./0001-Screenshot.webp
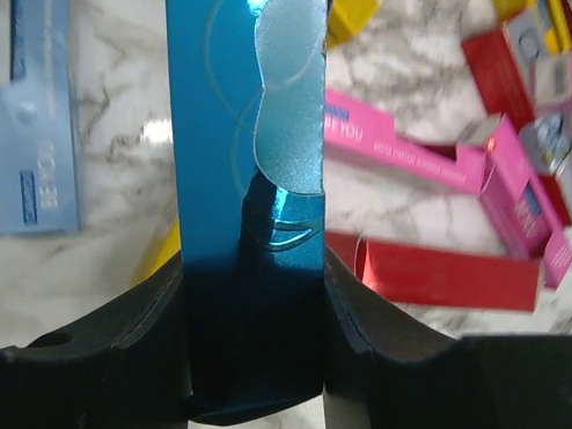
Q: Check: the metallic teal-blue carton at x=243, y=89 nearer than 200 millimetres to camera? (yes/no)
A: yes
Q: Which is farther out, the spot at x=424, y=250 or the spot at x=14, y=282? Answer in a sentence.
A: Out of the spot at x=424, y=250 and the spot at x=14, y=282, the one further from the camera is the spot at x=424, y=250.
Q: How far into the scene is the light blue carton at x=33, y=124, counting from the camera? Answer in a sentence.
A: From the viewpoint of this photo, the light blue carton at x=33, y=124 is 189 millimetres away.
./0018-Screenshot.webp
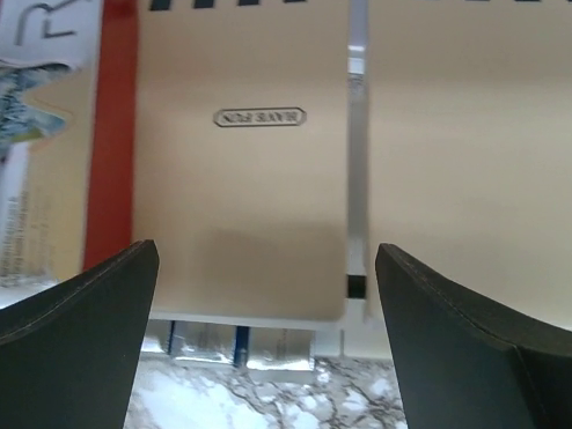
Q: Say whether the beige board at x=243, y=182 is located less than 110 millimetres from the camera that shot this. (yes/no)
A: no
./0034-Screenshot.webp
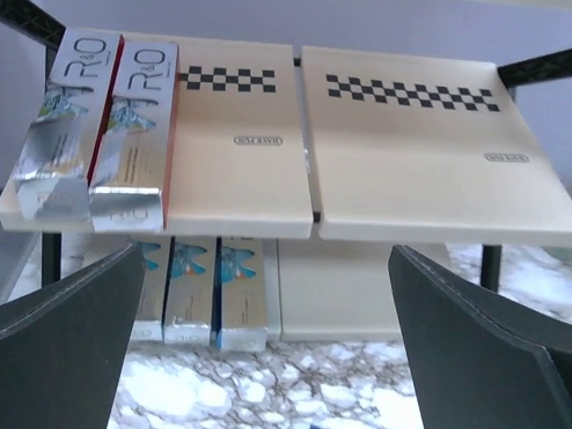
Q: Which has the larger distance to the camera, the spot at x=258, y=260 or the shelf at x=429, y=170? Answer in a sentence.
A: Between the spot at x=258, y=260 and the shelf at x=429, y=170, the more distant from the lens is the spot at x=258, y=260.
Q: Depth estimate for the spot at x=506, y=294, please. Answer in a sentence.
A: The spot at x=506, y=294 sits 611 millimetres from the camera.
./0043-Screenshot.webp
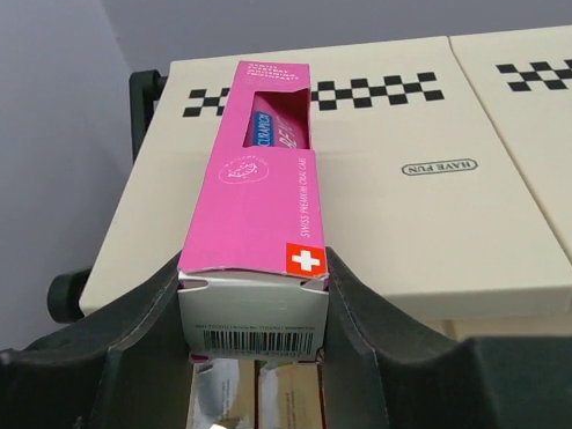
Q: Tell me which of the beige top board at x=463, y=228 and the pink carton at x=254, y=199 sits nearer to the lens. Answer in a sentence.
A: Looking at the beige top board at x=463, y=228 and the pink carton at x=254, y=199, the camera sits closer to the pink carton.
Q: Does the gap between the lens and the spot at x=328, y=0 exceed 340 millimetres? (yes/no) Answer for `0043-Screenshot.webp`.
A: yes
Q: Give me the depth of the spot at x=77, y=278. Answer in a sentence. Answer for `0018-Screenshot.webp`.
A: The depth of the spot at x=77, y=278 is 112 millimetres.
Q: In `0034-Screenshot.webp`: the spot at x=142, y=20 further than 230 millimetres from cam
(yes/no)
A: yes
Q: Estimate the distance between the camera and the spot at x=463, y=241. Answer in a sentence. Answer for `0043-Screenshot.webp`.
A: The range from the camera to the spot at x=463, y=241 is 220 millimetres.
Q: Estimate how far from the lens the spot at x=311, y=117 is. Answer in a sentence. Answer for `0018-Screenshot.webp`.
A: Along the camera's viewing axis, the spot at x=311, y=117 is 202 millimetres out.
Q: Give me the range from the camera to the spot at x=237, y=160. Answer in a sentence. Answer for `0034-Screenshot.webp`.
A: The distance from the camera to the spot at x=237, y=160 is 375 millimetres.
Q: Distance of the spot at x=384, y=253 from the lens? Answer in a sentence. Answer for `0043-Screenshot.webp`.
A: The depth at the spot at x=384, y=253 is 219 millimetres.
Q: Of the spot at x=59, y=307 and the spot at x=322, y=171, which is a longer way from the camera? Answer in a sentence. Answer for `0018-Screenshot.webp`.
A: Between the spot at x=322, y=171 and the spot at x=59, y=307, the one that lies farther from the camera is the spot at x=322, y=171.
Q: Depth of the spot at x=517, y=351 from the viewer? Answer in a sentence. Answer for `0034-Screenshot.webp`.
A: The range from the camera to the spot at x=517, y=351 is 67 millimetres.
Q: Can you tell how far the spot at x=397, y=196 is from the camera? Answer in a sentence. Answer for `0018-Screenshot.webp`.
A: The distance from the camera to the spot at x=397, y=196 is 184 millimetres.
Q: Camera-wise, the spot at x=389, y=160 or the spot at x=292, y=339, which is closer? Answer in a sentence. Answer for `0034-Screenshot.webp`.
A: Of the spot at x=389, y=160 and the spot at x=292, y=339, the lower depth value goes to the spot at x=389, y=160.
